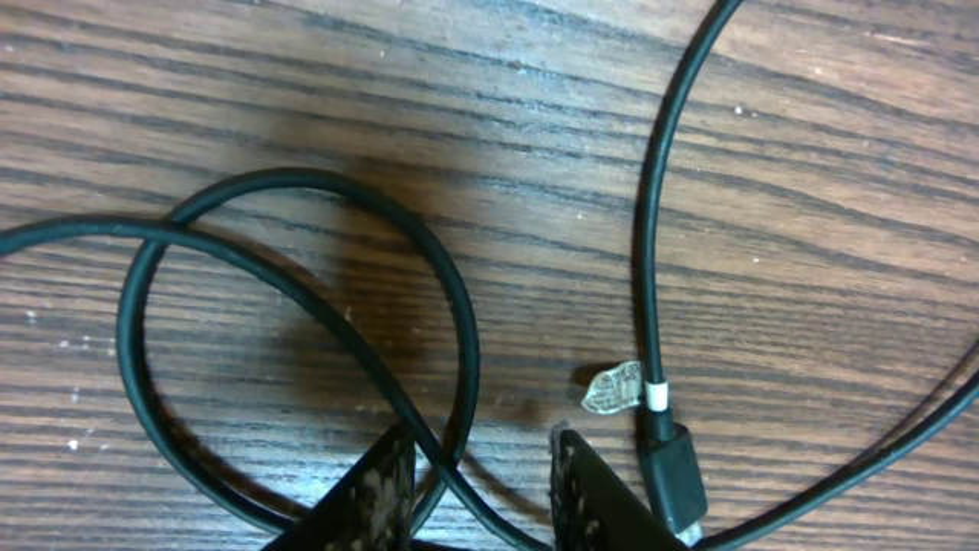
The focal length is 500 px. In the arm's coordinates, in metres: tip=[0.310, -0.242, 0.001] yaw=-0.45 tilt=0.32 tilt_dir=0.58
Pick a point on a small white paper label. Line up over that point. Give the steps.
Small white paper label: pixel (614, 395)
Going straight down, the gripper lands at: (479, 430)
Error right in the picture ≈ 0.027 m
Error up in the picture ≈ 0.009 m
Picture right, in the arm's axes = (cos(yaw), sin(yaw)) = (cos(-0.45), sin(-0.45)) = (0.900, -0.435)
Picture up, in the arm's axes = (-sin(yaw), cos(yaw)) = (0.435, 0.900)
Move = error right * picture right + error up * picture up = 0.027 * (0.900, -0.435) + 0.009 * (0.435, 0.900) = (0.028, -0.004) m
Target = tip + move = (0.310, -0.242) + (0.028, -0.004) = (0.338, -0.246) m
Distance to move = sqrt(0.028^2 + (-0.004)^2) = 0.028 m
Lined up before moving (within 0.02 m)? 0.028 >= 0.02, so no
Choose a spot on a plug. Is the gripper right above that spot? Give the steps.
Plug: pixel (667, 456)
Going straight down, the gripper lands at: (479, 430)
Error right in the picture ≈ 0.039 m
Error up in the picture ≈ -0.005 m
Picture right, in the arm's axes = (cos(yaw), sin(yaw)) = (cos(-0.45), sin(-0.45)) = (0.900, -0.435)
Picture up, in the arm's axes = (-sin(yaw), cos(yaw)) = (0.435, 0.900)
Move = error right * picture right + error up * picture up = 0.039 * (0.900, -0.435) + (-0.005) * (0.435, 0.900) = (0.033, -0.021) m
Target = tip + move = (0.310, -0.242) + (0.033, -0.021) = (0.343, -0.263) m
Distance to move = sqrt(0.033^2 + (-0.021)^2) = 0.039 m
Lined up (within 0.02 m)? 0.039 >= 0.02, so no
